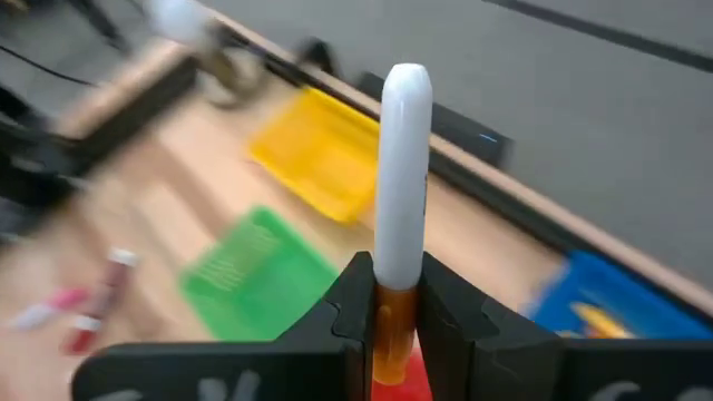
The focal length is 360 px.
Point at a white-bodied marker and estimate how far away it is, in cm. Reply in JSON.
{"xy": [407, 98], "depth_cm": 7.6}
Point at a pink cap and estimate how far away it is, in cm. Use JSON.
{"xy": [68, 299], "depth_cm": 42.4}
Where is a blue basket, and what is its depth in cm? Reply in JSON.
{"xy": [593, 283], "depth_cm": 29.4}
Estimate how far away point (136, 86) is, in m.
0.574
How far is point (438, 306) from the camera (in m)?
0.077
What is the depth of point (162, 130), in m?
0.535
